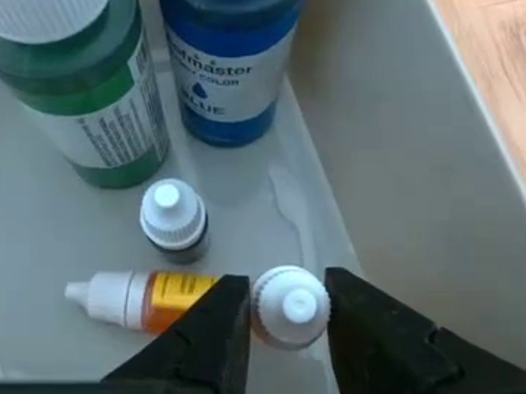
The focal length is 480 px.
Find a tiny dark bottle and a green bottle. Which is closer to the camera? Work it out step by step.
Tiny dark bottle: at (172, 217), depth: about 11.9 cm
Green bottle: at (62, 56), depth: about 8.9 cm
Comparison: 8.9 < 11.9
Answer: green bottle
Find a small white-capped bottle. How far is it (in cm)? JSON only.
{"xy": [289, 305], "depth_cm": 9.2}
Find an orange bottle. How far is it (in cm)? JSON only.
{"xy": [138, 299], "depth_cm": 13.8}
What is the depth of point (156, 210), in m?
0.118
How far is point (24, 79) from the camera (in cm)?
9.1
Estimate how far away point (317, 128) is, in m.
0.167
